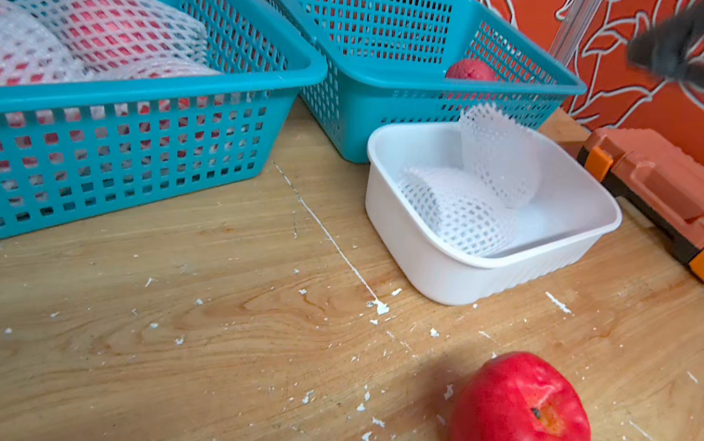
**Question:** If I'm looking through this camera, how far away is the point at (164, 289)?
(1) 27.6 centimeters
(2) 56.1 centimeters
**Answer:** 1

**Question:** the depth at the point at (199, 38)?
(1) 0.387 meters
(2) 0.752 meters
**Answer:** 1

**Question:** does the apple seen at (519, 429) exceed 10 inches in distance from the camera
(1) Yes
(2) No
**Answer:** 2

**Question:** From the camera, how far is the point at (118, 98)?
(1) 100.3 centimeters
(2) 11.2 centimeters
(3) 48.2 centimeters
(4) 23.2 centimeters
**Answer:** 4

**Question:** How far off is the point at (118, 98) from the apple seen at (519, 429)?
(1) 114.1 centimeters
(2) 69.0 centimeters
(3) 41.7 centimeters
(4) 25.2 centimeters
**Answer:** 4

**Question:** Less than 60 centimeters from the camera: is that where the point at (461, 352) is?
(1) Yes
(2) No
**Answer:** 1

